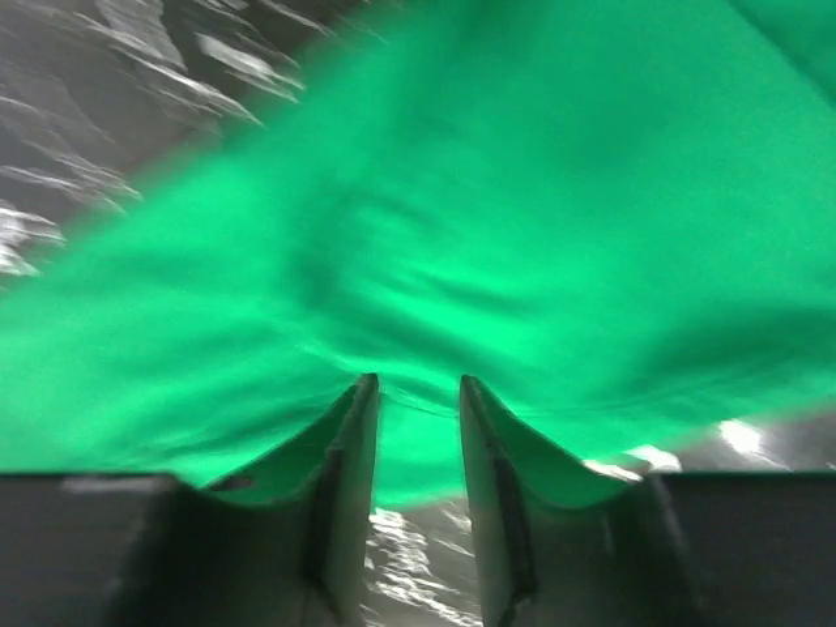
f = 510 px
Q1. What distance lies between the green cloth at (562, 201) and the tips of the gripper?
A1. 80 mm.

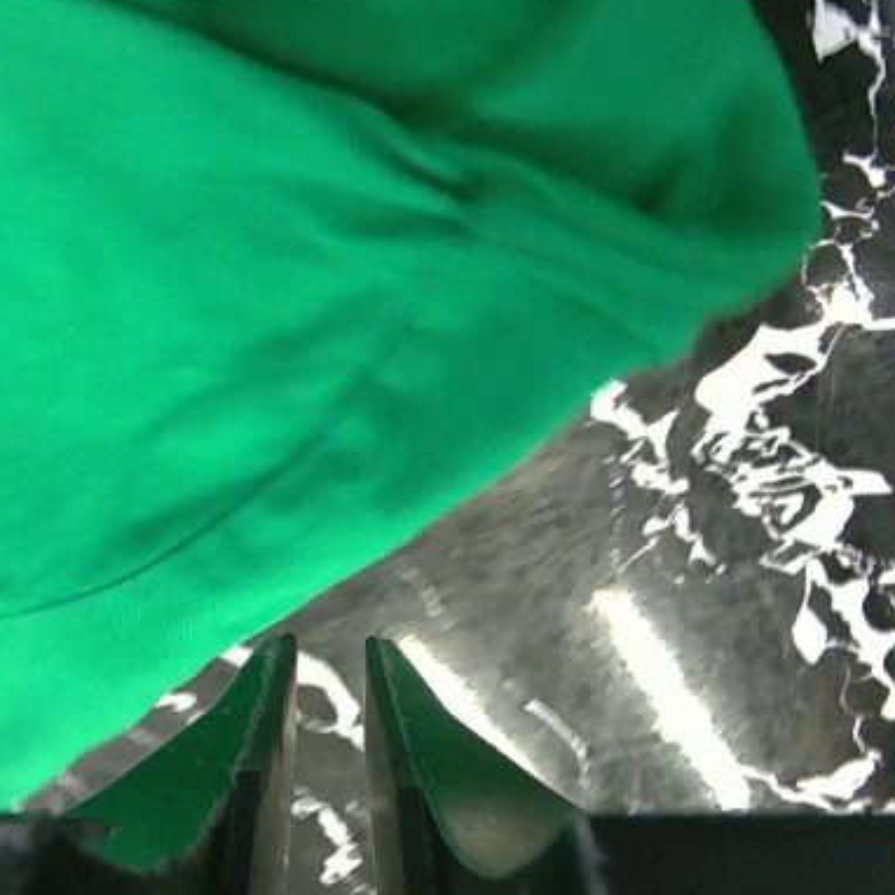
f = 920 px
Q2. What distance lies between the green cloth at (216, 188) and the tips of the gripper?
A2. 81 mm.

